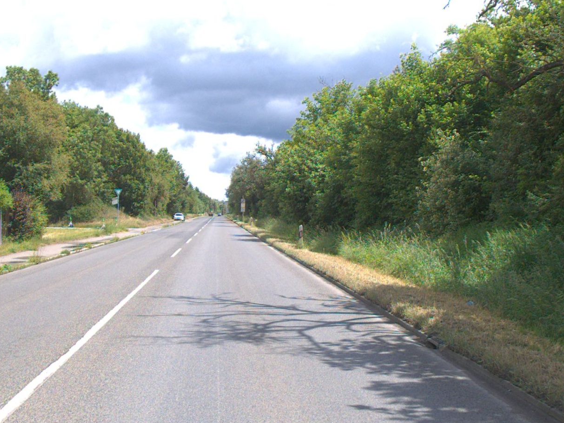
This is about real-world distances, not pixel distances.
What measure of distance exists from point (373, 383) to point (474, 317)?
4.24 m

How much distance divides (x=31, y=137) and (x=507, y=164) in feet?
81.1

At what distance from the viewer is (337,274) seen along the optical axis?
17.3 metres

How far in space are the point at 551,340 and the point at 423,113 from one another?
756 inches

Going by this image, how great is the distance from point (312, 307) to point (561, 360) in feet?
18.8

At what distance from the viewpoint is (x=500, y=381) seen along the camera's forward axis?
721cm

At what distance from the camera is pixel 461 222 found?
23190 millimetres

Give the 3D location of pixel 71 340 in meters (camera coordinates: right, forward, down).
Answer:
(-2.55, 8.99, 1.49)

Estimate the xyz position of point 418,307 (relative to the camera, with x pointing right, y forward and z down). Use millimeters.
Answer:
(1957, 10982, 1327)

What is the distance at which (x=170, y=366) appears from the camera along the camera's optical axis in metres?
7.65

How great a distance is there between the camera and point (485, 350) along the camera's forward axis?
792 centimetres

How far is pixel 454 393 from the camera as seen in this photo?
22.0 feet

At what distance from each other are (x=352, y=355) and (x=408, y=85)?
76.5 feet

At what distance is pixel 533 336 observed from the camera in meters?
9.38

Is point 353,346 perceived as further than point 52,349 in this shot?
Yes

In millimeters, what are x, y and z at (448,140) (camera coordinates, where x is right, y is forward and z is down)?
(5492, 25288, -2241)

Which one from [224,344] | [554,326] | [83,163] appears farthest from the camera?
[83,163]

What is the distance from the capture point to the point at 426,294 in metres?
13.8

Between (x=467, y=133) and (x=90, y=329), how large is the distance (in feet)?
64.6

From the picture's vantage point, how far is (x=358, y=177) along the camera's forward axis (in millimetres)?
34750

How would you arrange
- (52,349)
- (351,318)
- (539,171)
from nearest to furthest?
(52,349), (351,318), (539,171)

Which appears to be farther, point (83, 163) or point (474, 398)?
point (83, 163)

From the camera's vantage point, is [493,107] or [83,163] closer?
[493,107]
